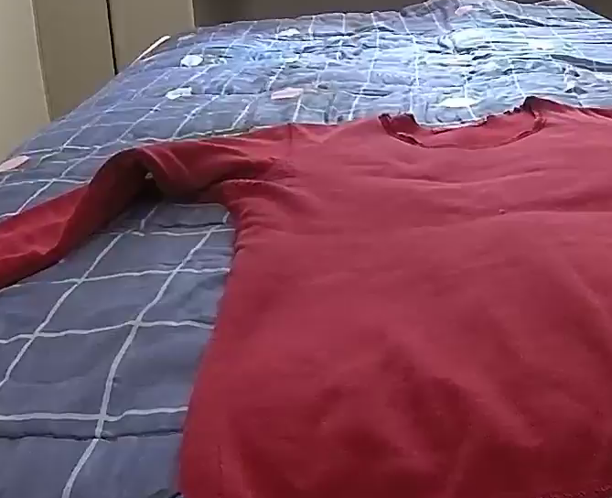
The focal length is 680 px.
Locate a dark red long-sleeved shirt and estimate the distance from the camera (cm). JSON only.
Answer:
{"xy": [495, 304], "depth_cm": 33.9}

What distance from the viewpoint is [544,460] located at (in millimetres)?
241

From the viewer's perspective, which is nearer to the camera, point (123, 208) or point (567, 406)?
point (567, 406)

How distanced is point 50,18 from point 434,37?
1.38 metres

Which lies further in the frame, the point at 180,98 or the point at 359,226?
the point at 180,98

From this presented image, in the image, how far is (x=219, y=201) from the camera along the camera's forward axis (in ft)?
1.76

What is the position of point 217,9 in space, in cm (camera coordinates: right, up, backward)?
(-30.8, 78.8, -213.8)

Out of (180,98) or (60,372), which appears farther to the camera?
(180,98)

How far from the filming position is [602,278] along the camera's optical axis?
341mm

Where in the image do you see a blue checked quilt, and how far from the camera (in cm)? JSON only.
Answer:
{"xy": [37, 359], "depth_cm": 35.5}

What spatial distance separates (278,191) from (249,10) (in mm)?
1878

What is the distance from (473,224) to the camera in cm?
43.8

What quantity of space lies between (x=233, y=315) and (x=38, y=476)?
0.14 meters

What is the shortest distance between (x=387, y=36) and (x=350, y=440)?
42.73 inches

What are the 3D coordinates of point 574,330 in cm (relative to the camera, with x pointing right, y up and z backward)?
(12.7, -3.7, -30.3)

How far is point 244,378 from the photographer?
1.017ft

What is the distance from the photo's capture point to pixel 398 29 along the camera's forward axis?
4.301ft

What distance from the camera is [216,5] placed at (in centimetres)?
214.1

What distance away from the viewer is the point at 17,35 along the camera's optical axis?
1.91 m
